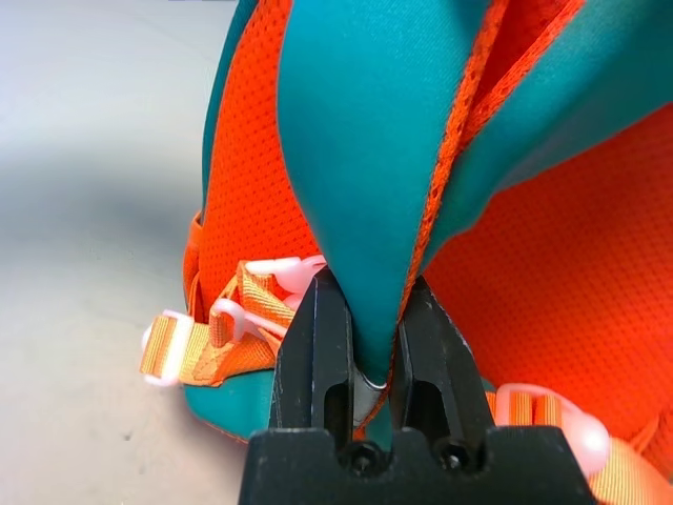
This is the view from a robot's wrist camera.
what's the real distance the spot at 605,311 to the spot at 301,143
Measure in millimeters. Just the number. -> 116
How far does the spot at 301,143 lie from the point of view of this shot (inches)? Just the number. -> 3.6
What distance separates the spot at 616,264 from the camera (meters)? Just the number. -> 0.131
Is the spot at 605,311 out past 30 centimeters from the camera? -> No
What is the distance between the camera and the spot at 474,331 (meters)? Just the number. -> 0.154
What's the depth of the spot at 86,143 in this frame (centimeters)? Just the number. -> 38.6
